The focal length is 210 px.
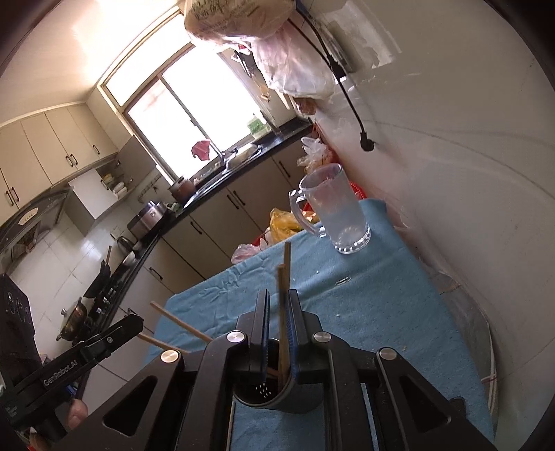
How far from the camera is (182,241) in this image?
1.63m

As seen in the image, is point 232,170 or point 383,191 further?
point 232,170

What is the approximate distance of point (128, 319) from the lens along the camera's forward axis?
0.472ft

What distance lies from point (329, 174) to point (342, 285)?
0.19 m

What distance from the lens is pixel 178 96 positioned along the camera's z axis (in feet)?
4.95

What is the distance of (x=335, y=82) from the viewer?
1.255 feet

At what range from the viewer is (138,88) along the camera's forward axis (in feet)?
4.57

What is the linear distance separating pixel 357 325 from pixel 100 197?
200.2 cm

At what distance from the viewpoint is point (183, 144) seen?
1792 millimetres

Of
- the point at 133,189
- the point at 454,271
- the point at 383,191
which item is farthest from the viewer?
the point at 133,189

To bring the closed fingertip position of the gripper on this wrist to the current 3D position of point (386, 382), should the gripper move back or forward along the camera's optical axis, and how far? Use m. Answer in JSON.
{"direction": "back", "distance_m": 0.078}

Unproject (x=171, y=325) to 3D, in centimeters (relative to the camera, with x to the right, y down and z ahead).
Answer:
(-30.1, 25.2, 54.0)

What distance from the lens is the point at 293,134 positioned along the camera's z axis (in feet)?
4.05

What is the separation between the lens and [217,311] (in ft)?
1.56

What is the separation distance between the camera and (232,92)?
1526mm

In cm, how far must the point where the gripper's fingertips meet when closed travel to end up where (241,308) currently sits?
33.7

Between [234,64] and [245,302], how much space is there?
1859 mm

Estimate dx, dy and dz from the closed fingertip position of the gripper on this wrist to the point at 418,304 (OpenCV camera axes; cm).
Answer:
(19.6, 5.2, 10.3)

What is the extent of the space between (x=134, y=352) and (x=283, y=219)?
3.640 feet

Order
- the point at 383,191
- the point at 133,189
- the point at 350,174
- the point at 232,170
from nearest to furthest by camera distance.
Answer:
the point at 383,191 → the point at 350,174 → the point at 232,170 → the point at 133,189

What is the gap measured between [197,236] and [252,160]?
727 mm

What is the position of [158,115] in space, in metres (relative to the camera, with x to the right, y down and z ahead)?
(-1.127, -1.225, 1.600)

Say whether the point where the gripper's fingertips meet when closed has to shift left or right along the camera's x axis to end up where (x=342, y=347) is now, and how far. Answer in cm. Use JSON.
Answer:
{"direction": "right", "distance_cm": 2.5}

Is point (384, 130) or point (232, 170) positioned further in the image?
point (232, 170)

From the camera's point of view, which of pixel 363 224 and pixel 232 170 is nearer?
pixel 363 224

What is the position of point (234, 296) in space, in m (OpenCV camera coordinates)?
(-0.091, 0.133, 0.485)

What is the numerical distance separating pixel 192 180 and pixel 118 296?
1.34 m
